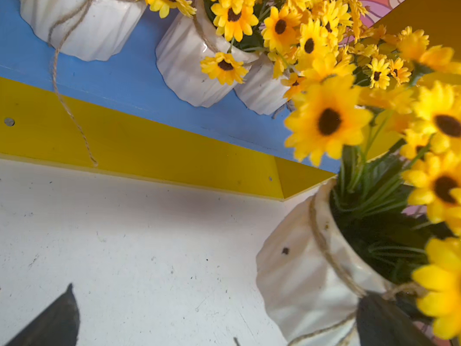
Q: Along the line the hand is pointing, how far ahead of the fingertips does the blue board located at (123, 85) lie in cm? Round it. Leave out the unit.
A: 20
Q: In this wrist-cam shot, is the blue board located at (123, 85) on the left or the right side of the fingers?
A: left
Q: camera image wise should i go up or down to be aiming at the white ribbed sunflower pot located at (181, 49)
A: up
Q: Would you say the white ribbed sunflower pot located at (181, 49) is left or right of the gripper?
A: left
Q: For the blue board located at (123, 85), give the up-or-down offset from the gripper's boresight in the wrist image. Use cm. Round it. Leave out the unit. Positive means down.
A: -1
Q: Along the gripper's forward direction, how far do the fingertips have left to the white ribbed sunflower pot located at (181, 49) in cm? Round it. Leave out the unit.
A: 22
